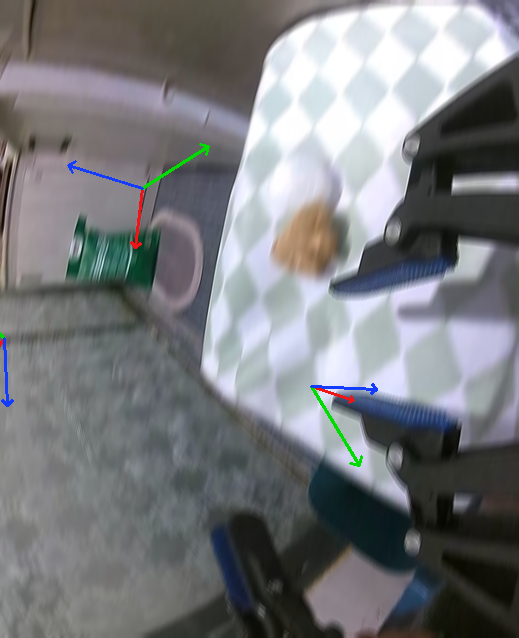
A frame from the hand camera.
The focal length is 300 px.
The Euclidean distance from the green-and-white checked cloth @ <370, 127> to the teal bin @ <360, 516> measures 0.500 metres.
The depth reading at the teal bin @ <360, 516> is 0.376 metres.
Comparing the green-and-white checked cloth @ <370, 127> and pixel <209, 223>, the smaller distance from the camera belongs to the green-and-white checked cloth @ <370, 127>.
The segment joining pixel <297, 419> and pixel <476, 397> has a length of 0.109 metres.
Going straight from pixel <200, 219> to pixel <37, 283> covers 0.796 metres.
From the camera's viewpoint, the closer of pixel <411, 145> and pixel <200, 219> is pixel <411, 145>.
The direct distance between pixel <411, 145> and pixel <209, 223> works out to 0.990 metres.
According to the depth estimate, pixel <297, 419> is 0.177 metres from the camera.
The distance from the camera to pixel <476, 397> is 0.101 metres.
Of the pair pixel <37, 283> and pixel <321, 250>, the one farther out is pixel <37, 283>.
